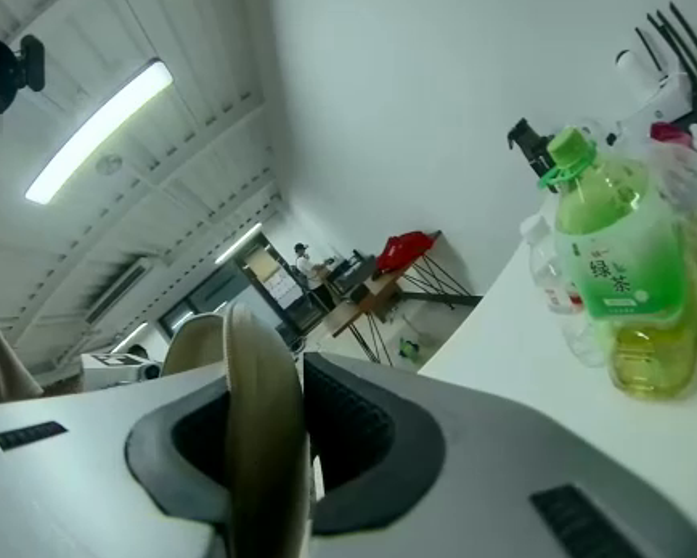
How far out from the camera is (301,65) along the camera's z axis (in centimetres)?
121.5

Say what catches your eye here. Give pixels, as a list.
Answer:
- case (257, 460)
- green bottle (619, 262)

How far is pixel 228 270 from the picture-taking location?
4.413 m

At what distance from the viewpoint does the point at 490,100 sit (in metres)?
0.733

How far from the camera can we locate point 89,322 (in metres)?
2.335

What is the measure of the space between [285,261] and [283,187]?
1.437m

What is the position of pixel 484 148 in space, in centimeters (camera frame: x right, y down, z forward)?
(61.8, -52.9, 93.7)

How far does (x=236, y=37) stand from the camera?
3.844 ft

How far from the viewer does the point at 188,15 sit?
2.464 feet

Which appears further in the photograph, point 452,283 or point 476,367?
point 452,283

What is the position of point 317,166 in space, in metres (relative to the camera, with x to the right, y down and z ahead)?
(-0.292, -1.163, 2.329)

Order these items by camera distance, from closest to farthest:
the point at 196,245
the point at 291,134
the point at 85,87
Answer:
the point at 85,87, the point at 291,134, the point at 196,245

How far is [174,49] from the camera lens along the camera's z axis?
2.922 ft

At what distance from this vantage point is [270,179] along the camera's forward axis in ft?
11.692

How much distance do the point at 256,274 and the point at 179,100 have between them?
3570 millimetres

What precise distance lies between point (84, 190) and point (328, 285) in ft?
11.800

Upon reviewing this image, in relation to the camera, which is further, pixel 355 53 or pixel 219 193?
pixel 219 193

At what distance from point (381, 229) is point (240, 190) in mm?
2471
